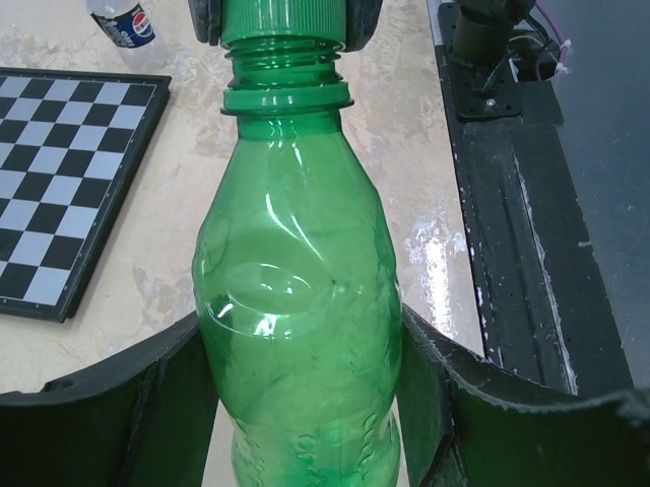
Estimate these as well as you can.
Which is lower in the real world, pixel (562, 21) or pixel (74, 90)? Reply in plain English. It's pixel (562, 21).
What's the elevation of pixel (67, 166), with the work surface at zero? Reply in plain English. Its height is 23 mm.
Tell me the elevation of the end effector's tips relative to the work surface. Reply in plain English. I'd estimate 212 mm.
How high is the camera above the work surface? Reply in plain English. The camera is at 356 mm.
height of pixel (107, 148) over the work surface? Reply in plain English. Its height is 22 mm.
